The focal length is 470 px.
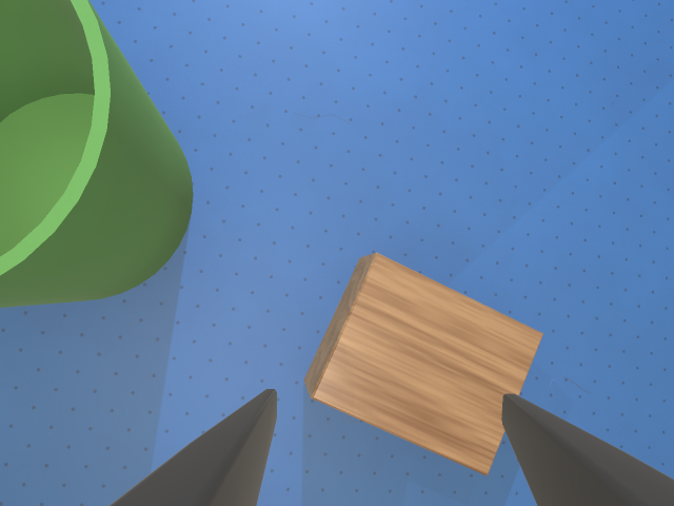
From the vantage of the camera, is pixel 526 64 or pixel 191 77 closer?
pixel 191 77

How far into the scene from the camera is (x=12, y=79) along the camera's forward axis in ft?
0.56

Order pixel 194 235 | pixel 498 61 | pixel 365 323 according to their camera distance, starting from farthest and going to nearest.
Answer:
pixel 498 61
pixel 194 235
pixel 365 323

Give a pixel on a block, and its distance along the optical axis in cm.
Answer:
(421, 362), 17.3 cm

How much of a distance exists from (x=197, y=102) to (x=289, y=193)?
0.179 ft

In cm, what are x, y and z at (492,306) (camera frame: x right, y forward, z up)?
(7.1, 21.4, -2.4)

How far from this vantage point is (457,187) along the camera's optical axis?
0.709 ft

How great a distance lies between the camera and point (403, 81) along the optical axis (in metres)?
0.22

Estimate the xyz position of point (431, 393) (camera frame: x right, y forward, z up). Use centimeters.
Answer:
(3.5, 17.3, -5.1)

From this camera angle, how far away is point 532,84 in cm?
22.5

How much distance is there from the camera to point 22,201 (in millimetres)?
185

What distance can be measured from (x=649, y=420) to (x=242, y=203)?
0.698 ft

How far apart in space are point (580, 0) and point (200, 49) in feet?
0.61

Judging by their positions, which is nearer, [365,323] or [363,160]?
[365,323]

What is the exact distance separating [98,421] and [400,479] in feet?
0.42

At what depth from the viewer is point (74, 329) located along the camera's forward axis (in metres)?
0.19

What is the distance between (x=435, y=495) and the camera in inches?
8.06

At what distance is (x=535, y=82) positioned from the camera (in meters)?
0.23
